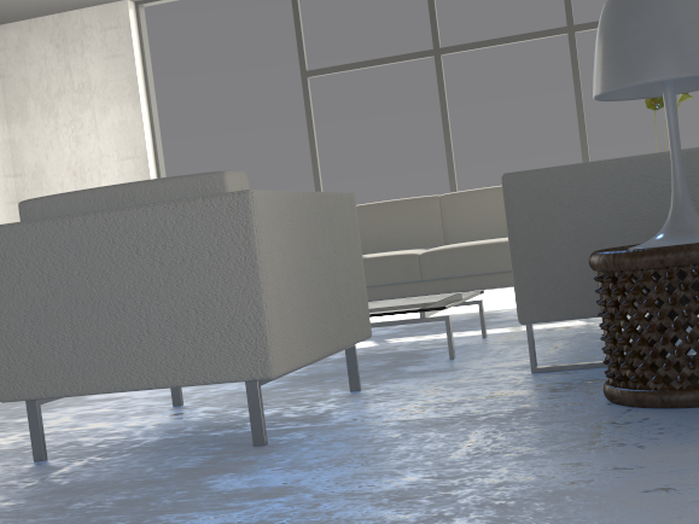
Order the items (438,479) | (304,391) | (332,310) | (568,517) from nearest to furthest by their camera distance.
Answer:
1. (568,517)
2. (438,479)
3. (332,310)
4. (304,391)

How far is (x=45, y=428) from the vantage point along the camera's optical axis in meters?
3.28

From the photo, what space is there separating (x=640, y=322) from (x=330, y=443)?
2.44 feet

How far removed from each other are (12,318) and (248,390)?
633mm

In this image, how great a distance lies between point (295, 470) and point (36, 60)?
23.1 feet

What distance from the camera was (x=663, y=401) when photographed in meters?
2.31

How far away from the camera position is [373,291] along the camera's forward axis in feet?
17.4

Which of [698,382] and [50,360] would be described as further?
[50,360]

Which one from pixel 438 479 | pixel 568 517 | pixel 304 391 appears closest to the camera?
pixel 568 517

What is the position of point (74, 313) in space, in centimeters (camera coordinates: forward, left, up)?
(260, 66, -12)

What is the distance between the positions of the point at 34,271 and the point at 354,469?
3.32 feet

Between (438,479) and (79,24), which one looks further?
(79,24)

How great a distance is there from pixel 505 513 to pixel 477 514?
4 cm

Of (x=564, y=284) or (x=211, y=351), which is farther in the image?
(x=564, y=284)

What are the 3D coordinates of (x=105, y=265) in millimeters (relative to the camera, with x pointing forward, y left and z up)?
(2572, 580, -8)

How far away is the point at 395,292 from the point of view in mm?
5270

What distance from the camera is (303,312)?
2.68m

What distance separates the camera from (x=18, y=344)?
2656 mm

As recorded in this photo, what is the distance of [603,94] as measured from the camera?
102 inches

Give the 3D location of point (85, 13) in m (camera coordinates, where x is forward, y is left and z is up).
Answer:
(8.37, 2.03, 1.91)

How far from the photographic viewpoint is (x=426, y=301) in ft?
13.5

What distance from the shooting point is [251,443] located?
2543 mm

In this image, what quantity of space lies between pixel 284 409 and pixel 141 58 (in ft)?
19.3
